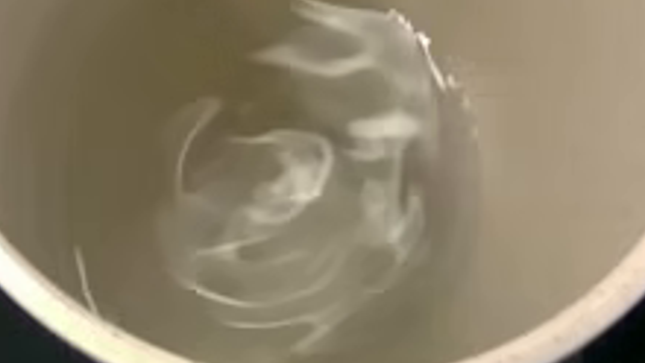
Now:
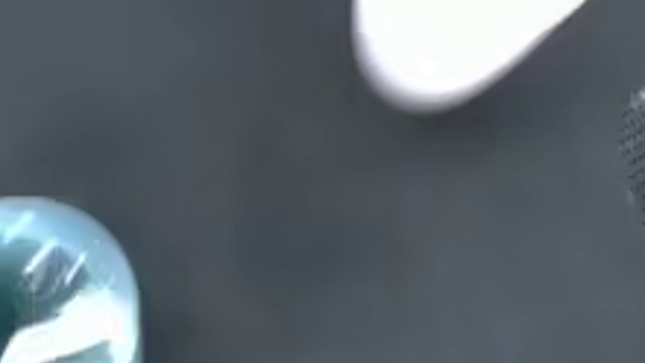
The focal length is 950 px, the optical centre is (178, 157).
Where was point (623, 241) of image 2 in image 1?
out of view
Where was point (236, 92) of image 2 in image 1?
hidden
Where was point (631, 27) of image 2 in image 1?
out of view
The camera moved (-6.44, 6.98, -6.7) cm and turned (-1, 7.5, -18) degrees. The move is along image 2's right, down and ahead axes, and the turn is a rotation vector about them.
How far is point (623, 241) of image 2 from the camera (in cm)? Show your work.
In image 1: out of view, so can't triangulate
Depth ≈ 37.0 cm
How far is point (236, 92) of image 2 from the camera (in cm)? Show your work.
In image 1: hidden, so can't triangulate
Depth ≈ 39.4 cm
